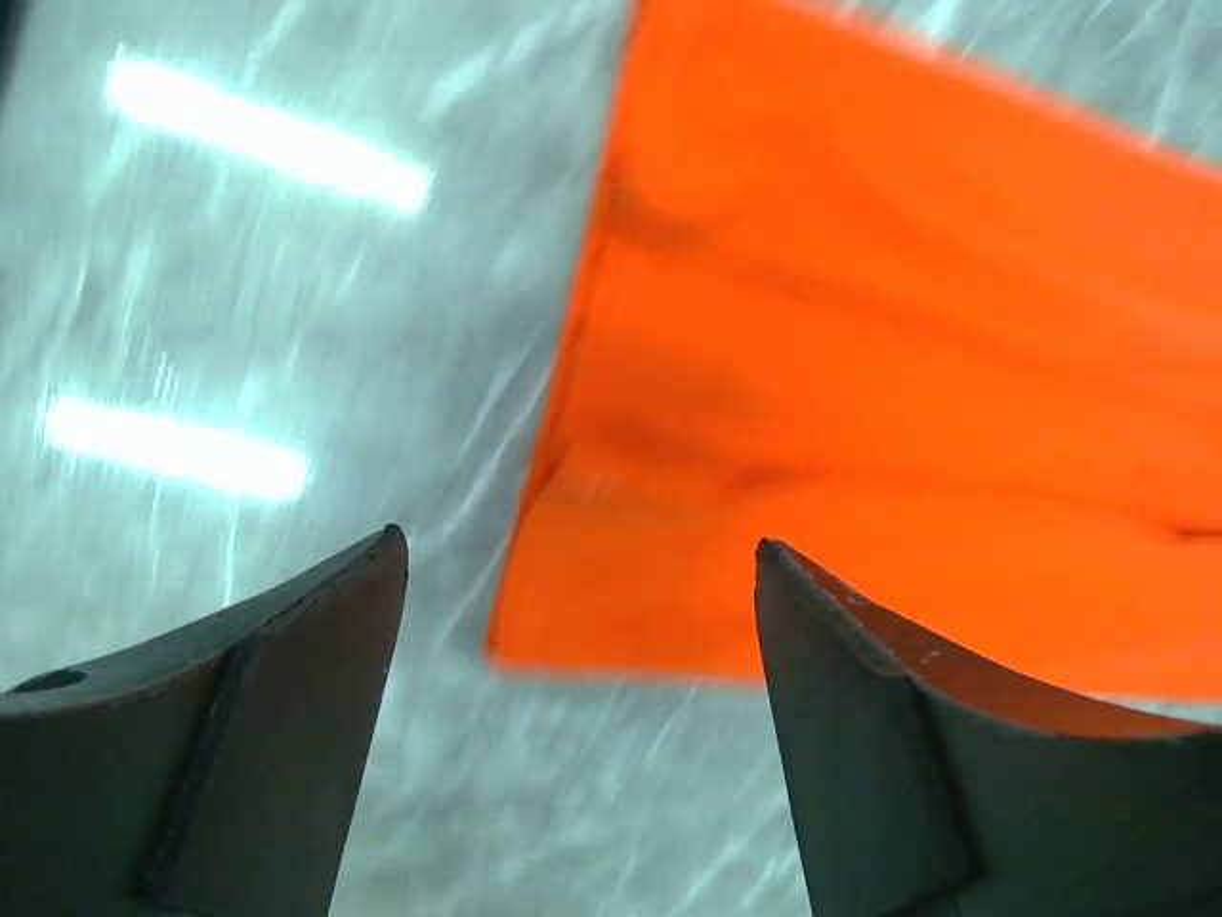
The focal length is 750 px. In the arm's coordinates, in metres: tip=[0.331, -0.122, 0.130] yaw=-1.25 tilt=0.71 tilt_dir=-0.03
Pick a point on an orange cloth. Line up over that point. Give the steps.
Orange cloth: at (898, 310)
Going straight down, the gripper lands at: (498, 439)
Error right in the image ≈ 0.151 m
Error up in the image ≈ 0.045 m
Image right, in the arm's axes = (cos(yaw), sin(yaw)) = (cos(-1.25), sin(-1.25)) = (0.315, -0.949)
Image up, in the arm's axes = (-sin(yaw), cos(yaw)) = (0.949, 0.315)
Move = error right × image right + error up × image up = 0.151 × (0.315, -0.949) + 0.045 × (0.949, 0.315) = (0.090, -0.129) m
Goal = tip + move = (0.331, -0.122) + (0.090, -0.129) = (0.421, -0.251) m
Length of the move = √(0.090² + (-0.129)²) = 0.157 m
Lined up already (within 0.02 m)? 0.157 ≥ 0.02, so no
